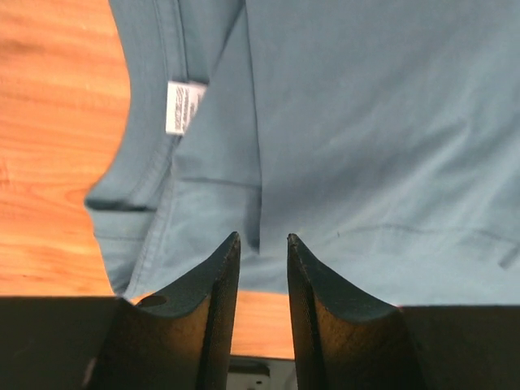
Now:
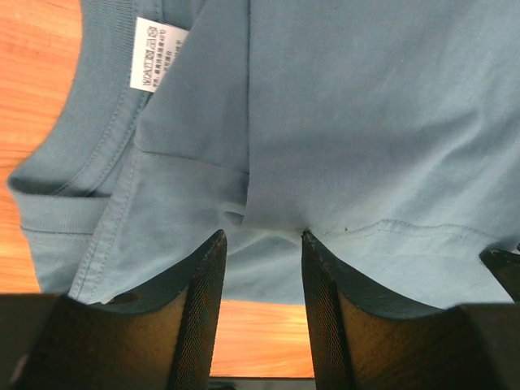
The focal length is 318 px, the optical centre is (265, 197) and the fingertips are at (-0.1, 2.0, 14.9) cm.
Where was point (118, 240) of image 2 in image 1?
[163, 245]
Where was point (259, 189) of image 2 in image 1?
[272, 203]
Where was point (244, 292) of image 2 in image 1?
[269, 285]
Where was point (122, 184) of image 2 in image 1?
[163, 202]
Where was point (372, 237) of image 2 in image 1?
[374, 239]
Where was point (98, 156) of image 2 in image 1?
[146, 181]
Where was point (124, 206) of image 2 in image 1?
[166, 220]
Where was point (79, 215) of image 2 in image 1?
[134, 225]
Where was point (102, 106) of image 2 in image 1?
[147, 145]
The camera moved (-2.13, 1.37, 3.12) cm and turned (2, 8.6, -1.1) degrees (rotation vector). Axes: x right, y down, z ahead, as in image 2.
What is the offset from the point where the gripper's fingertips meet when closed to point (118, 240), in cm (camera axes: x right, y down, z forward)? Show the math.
Same point in image 1: (163, 245)
Lens distortion: small
Without the rotation = (163, 245) rotated by (-2, -8.6, 1.1) degrees = (105, 257)
Parallax in y = 257 - 240 = 17 px
Pixels from centre = 257 - 197 = 60 px
Depth = (focal length * move down - pixels from centre * move ahead) / parallax = (318 * 1.37 - 60 * 3.12) / 17 = (435.66 - 187.2) / 17 = 248.46 / 17 = 14.6 cm
Right of the camera = (x - centre x) * depth / focal length = (118 - 265) * 14.6 / 318 = -6.7 cm
Down from the camera = (y - centre y) * depth / focal length = (240 - 197) * 14.6 / 318 = 2.0 cm
Offset = (right, down, depth) - fingertips = (-6.7, 2.0, 14.6) - (-0.1, 2.0, 14.9) = (-6.6, 0.0, -0.3) cm
If I closed now, would that point be between the fingertips? no
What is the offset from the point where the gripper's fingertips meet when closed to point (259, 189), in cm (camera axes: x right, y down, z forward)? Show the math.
Same point in image 1: (272, 203)
Lens distortion: small
Without the rotation = (272, 203) rotated by (-2, -8.6, 1.1) degrees = (224, 214)
Parallax in x = 224 - 259 = -35 px
Pixels from centre = 224 - 265 = -41 px
Depth = (focal length * move right - pixels from centre * move ahead) / parallax = (318 * (-2.13) - (-41) * 3.12) / (-35) = (-677.34 - (-127.92)) / (-35) = -549.42 / (-35) = 15.7 cm
Right of the camera = (x - centre x) * depth / focal length = (259 - 265) * 15.7 / 318 = -0.3 cm
Down from the camera = (y - centre y) * depth / focal length = (189 - 197) * 15.7 / 318 = -0.4 cm
Offset = (right, down, depth) - fingertips = (-0.3, -0.4, 15.7) - (-0.1, 2.0, 14.9) = (-0.2, -2.4, 0.8) cm
If I closed now, would that point be between the fingertips? no
